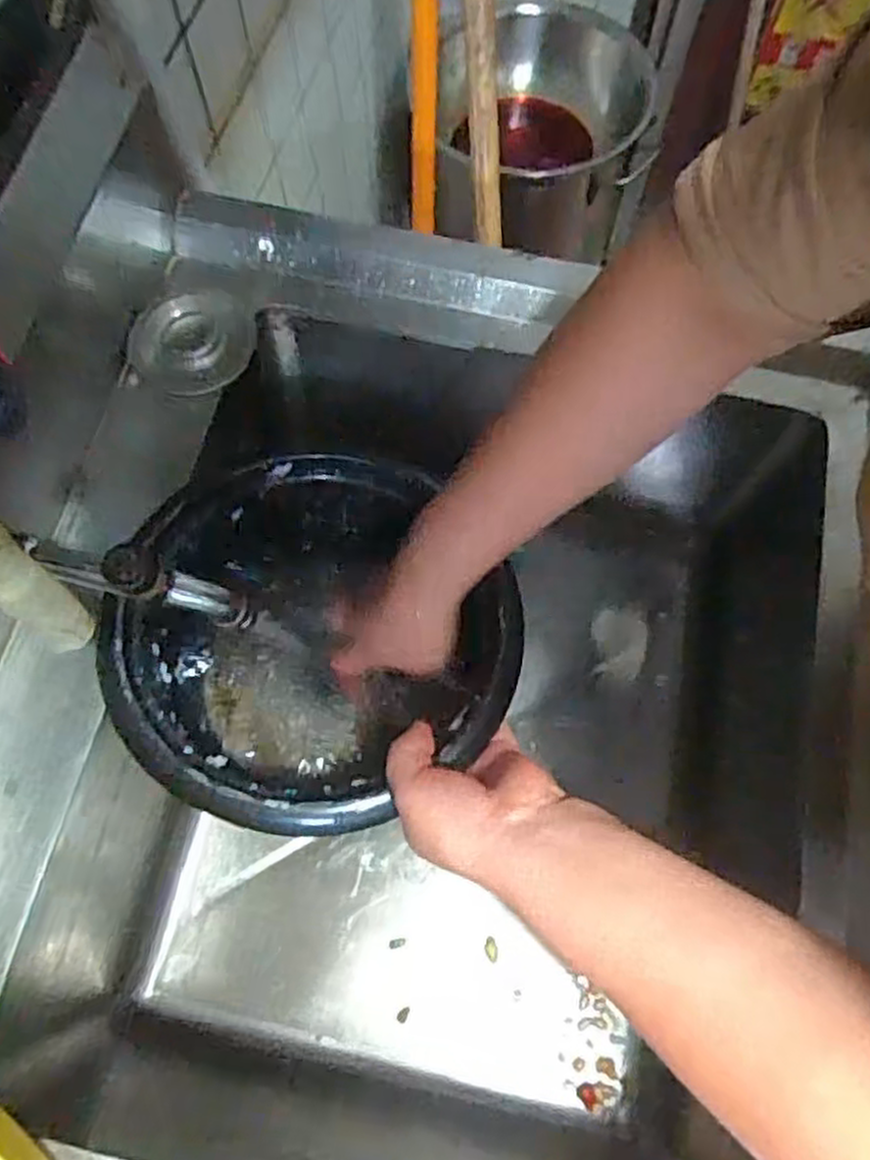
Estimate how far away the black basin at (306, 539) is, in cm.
48.9
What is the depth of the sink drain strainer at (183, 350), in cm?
53.0
